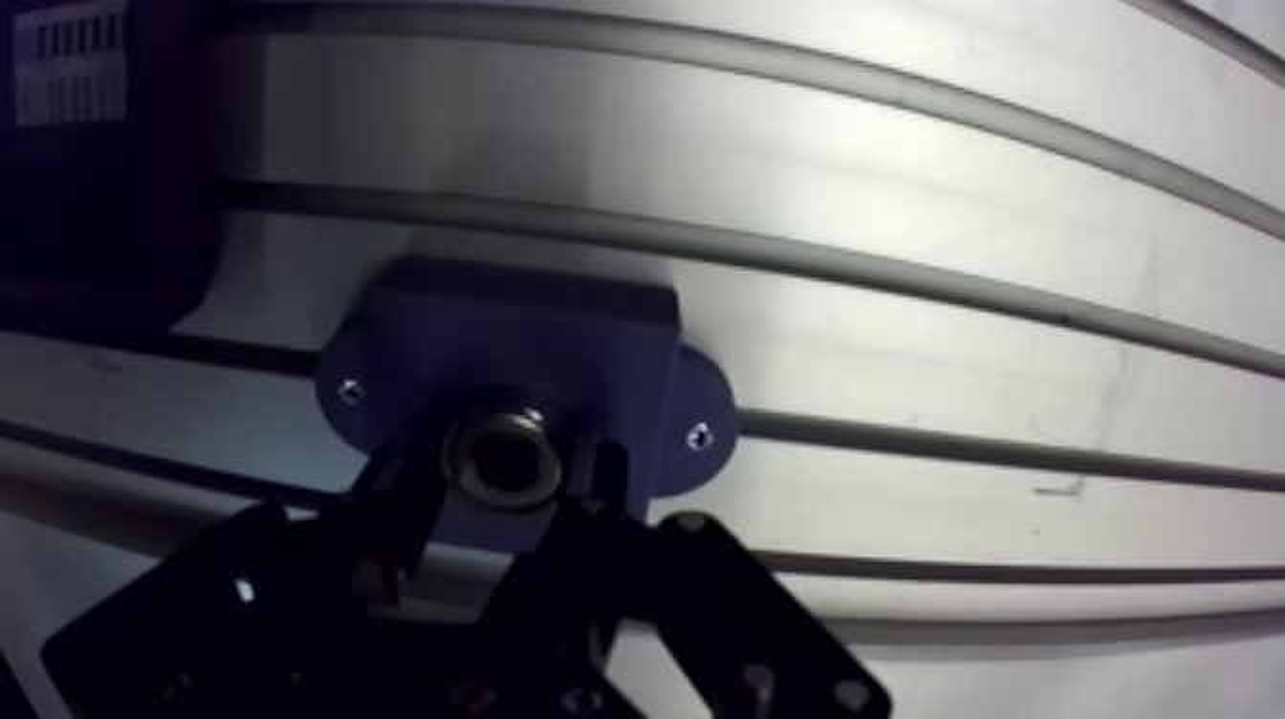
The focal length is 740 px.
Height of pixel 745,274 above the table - 0.00 metres
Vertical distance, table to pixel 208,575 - 0.10 metres
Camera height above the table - 0.18 metres
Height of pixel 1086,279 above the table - 0.00 metres
